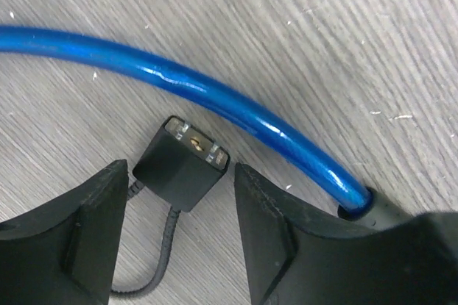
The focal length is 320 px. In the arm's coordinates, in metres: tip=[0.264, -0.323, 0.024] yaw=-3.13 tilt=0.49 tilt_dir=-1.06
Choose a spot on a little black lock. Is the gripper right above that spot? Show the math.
Little black lock: at (182, 162)
Spot straight below the gripper: (178, 168)
Gap right in the image ≈ 0.003 m
Gap up in the image ≈ 0.007 m
Image right, in the arm's axes = (cos(yaw), sin(yaw)) = (cos(-3.13), sin(-3.13)) = (-1.000, -0.012)
Image up, in the arm's axes = (-sin(yaw), cos(yaw)) = (0.012, -1.000)
Move = gap right · image right + gap up · image up = 0.003 · (-1.000, -0.012) + 0.007 · (0.012, -1.000) = (-0.003, -0.007) m
Target = tip + move = (0.264, -0.323) + (-0.003, -0.007) = (0.261, -0.330) m
Length of the move = √((-0.003)² + (-0.007)²) = 0.008 m
Lined up (within 0.02 m)? 0.008 < 0.02, so yes
